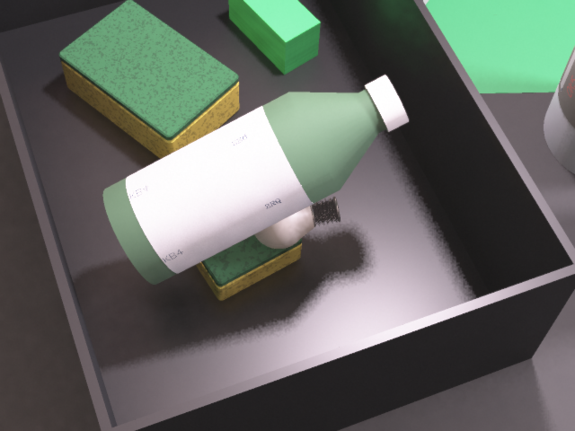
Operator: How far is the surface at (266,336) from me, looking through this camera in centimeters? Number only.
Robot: 60.9
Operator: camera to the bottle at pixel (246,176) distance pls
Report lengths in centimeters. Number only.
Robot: 53.2
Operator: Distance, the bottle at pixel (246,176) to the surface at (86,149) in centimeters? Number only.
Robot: 19.0
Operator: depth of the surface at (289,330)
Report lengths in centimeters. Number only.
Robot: 61.1
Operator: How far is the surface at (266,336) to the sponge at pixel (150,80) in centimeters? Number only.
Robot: 19.5
